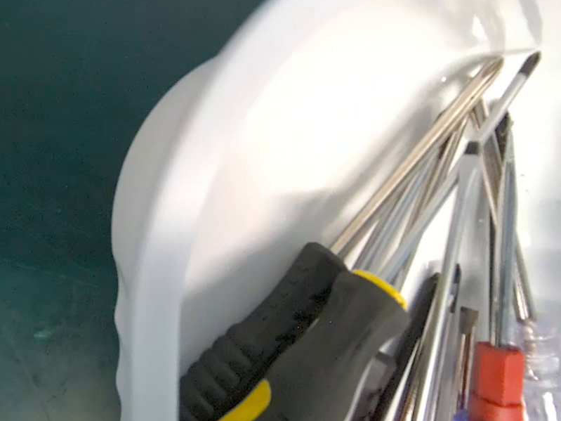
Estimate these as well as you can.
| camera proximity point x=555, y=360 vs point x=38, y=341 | Point x=38, y=341. |
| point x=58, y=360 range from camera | 148 millimetres. |
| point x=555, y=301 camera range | 179 millimetres. |
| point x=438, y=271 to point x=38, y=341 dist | 126 millimetres. |
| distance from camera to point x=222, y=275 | 128 millimetres. |
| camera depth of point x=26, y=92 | 137 millimetres. |
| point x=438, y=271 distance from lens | 156 millimetres. |
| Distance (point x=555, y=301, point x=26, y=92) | 180 millimetres. |
